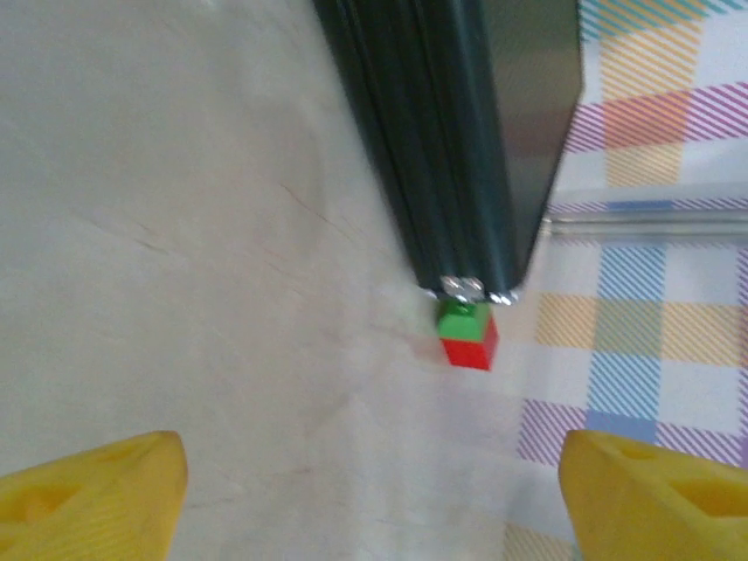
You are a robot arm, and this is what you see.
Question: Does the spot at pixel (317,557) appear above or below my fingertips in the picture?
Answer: below

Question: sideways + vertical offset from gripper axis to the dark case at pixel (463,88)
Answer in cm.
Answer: right by 3.8 cm and up by 6.2 cm

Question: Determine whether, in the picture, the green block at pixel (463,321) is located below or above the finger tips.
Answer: above

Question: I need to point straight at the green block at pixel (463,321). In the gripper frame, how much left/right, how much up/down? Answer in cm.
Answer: right by 6.6 cm and down by 9.1 cm

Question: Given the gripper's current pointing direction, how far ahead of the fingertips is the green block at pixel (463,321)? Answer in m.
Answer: 0.204 m

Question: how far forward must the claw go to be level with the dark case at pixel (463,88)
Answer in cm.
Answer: 13.1 cm

